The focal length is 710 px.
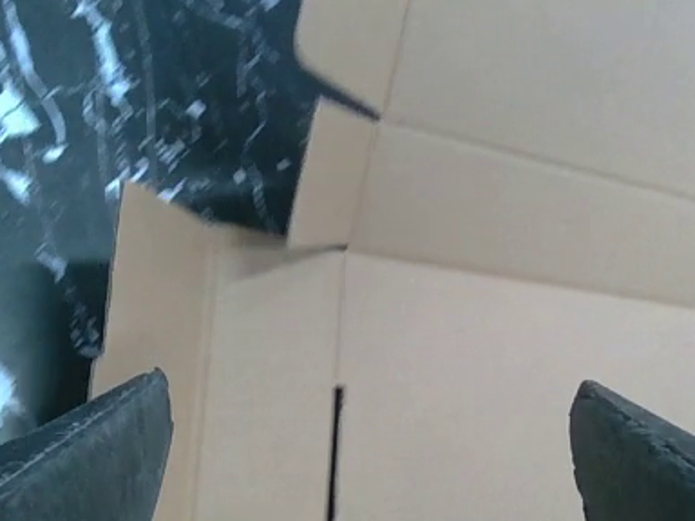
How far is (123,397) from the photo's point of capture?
0.126 meters

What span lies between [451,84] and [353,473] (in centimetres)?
17.3

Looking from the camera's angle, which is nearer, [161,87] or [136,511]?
[136,511]

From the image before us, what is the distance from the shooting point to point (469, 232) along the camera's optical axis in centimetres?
33.3

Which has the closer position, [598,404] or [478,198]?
[598,404]

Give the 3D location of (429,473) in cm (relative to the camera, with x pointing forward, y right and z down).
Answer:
(32.3, 3.8, 9.9)

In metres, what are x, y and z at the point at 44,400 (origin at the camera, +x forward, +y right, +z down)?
(0.256, -0.109, 0.051)

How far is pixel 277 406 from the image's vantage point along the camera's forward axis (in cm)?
29.0

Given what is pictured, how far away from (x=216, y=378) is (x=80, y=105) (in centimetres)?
12.7

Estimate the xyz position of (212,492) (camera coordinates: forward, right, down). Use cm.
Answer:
(27.0, -5.2, 9.0)

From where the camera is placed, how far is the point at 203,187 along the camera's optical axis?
32.4 centimetres

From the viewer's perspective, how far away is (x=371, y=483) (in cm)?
30.8

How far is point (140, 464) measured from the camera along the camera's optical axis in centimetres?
13.1

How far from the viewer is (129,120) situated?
1.026 feet

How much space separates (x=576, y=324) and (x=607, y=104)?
0.112 meters

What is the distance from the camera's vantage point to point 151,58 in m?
0.329

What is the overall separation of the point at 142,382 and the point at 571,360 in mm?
277

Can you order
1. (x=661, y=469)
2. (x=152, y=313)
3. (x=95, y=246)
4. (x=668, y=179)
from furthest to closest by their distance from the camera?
(x=668, y=179)
(x=95, y=246)
(x=152, y=313)
(x=661, y=469)

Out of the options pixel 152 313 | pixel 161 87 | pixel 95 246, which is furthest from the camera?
pixel 161 87

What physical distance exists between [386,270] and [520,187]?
76 mm

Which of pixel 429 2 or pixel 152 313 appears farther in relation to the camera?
pixel 429 2

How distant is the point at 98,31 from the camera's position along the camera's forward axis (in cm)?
31.8

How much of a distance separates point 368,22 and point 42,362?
177 millimetres
